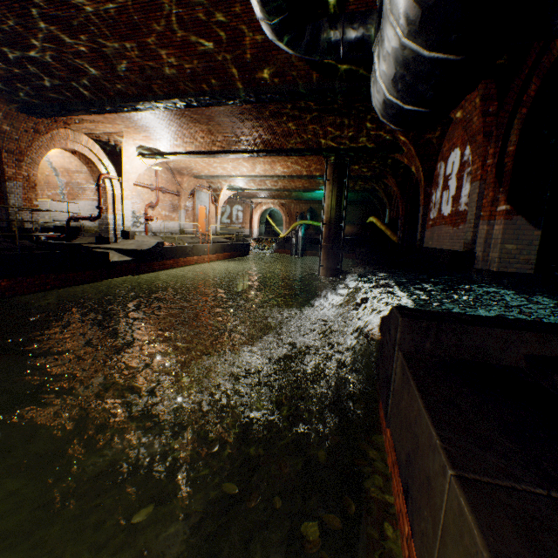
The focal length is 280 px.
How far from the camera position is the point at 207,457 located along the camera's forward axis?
780cm

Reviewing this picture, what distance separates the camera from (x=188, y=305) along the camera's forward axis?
1703 cm

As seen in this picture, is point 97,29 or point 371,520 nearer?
point 371,520

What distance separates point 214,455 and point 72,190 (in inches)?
588

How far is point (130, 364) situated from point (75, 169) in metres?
10.3

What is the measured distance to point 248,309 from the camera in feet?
72.4

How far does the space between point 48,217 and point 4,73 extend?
400 inches

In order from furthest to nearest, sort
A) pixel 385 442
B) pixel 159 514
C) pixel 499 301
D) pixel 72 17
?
pixel 159 514
pixel 72 17
pixel 499 301
pixel 385 442

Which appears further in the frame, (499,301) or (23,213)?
(23,213)

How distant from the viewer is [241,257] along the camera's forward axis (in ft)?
81.3

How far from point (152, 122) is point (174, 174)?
300 inches

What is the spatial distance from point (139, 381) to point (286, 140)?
1110 centimetres

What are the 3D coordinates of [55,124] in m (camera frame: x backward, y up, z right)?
(-9.78, 5.43, -7.84)

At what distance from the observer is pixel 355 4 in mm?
4672

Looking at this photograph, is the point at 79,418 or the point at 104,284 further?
the point at 104,284

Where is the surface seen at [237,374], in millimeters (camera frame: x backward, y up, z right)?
(-12477, -4269, -1852)

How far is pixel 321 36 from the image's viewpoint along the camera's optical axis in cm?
468

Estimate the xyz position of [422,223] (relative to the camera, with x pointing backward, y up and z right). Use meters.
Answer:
(-10.91, 2.16, 5.61)

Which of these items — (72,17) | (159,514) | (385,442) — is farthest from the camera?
(159,514)

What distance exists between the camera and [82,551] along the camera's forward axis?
541 cm

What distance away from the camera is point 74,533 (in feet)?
18.8

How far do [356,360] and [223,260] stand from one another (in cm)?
1381

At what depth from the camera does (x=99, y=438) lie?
8078 millimetres
